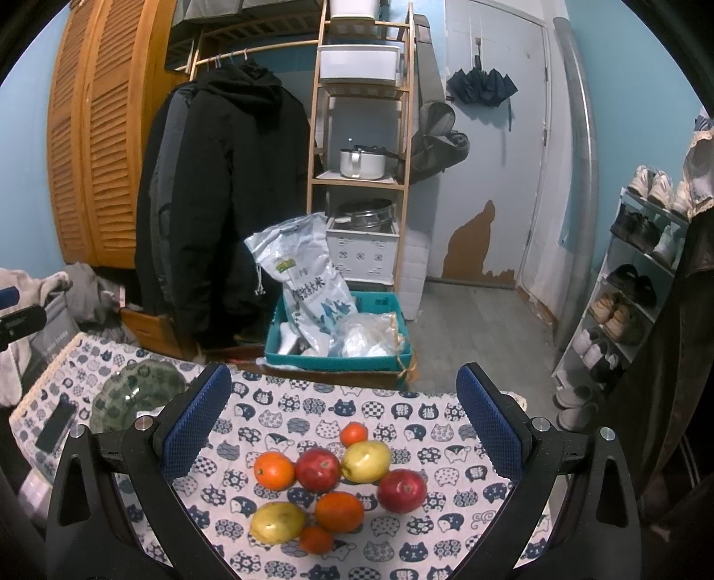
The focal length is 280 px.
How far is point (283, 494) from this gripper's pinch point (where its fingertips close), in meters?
0.348

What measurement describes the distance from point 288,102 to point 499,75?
1098 mm

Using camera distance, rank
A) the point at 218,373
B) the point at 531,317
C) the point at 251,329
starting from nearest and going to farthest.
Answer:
the point at 218,373 < the point at 251,329 < the point at 531,317

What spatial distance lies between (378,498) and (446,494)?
0.112 m

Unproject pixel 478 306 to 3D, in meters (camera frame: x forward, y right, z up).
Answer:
(1.507, 0.794, -0.107)

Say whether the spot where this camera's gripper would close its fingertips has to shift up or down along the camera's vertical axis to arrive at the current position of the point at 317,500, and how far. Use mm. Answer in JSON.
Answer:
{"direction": "down", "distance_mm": 280}

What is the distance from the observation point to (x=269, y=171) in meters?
0.713

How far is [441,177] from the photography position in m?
1.430

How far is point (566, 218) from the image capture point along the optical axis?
3.944 ft

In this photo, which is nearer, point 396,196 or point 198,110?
point 198,110

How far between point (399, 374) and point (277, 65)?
3.962 ft

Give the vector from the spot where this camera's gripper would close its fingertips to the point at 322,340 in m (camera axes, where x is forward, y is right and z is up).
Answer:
(0.552, -0.057, -0.093)

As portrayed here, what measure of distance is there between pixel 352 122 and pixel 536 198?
1294mm

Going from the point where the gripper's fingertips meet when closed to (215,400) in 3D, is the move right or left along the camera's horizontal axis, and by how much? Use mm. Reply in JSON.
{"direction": "left", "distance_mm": 50}

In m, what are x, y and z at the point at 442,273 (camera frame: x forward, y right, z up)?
(1.728, 0.636, 0.101)

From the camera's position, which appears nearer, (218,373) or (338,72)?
(218,373)

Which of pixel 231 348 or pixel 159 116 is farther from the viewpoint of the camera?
pixel 231 348

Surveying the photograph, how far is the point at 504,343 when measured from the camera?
3.968 feet

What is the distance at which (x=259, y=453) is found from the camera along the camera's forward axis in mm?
377

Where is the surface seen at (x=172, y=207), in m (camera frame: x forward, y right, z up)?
(0.583, -0.444, 0.208)

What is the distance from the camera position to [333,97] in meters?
0.882

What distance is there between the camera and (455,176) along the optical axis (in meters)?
1.413

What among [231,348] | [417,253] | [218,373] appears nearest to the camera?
[218,373]

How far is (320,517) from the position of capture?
266 mm

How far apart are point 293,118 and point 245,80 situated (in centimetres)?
25.9

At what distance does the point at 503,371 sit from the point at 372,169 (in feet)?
3.242

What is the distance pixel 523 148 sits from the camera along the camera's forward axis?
126.0 centimetres
